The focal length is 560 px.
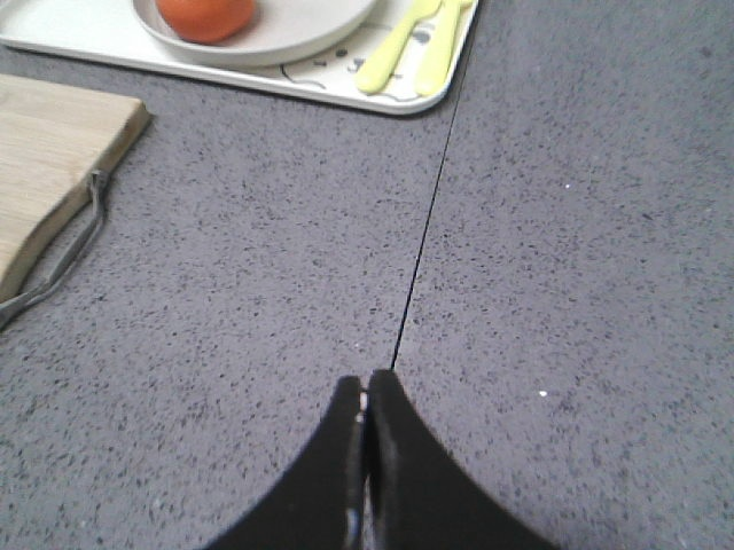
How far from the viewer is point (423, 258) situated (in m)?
0.325

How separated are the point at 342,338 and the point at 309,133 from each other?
16.3 cm

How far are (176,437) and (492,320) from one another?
16.8cm

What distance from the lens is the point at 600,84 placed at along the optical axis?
41.3 centimetres

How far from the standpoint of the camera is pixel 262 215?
13.71 inches

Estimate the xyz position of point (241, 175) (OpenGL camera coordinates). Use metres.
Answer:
(-0.080, 0.056, -0.370)

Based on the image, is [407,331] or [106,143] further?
[106,143]

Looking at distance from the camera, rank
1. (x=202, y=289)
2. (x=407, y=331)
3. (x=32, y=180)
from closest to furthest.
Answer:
(x=407, y=331)
(x=202, y=289)
(x=32, y=180)

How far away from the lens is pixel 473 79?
42.1 cm

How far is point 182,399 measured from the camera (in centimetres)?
28.0

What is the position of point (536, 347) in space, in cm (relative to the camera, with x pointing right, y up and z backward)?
(8.8, -4.4, -28.9)

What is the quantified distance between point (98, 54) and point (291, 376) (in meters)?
0.309

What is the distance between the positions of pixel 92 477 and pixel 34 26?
39.3cm

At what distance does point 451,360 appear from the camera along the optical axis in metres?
0.286

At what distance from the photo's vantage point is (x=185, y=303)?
1.025 feet

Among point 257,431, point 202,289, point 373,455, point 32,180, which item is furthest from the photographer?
point 32,180

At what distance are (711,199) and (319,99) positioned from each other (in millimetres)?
260

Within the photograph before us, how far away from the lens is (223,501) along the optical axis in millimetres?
251

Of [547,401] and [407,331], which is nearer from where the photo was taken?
[547,401]

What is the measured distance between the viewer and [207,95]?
42.1 centimetres

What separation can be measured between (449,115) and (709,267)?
0.618 feet

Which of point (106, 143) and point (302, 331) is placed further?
point (106, 143)

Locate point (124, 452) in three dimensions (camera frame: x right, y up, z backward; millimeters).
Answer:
(-111, -89, -265)
